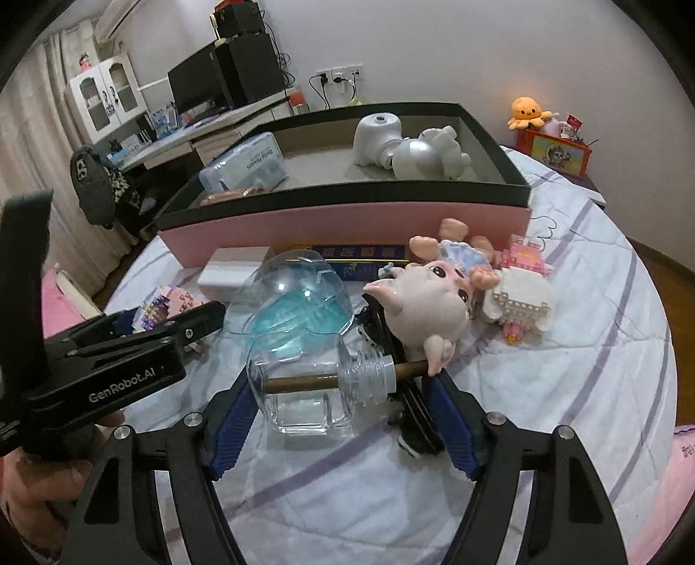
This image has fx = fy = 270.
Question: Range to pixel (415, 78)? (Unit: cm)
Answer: 88.1

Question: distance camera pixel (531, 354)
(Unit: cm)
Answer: 11.4

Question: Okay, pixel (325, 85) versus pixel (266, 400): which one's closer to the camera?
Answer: pixel (266, 400)

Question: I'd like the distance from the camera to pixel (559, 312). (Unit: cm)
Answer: 12.3

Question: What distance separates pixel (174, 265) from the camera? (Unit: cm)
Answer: 22.7

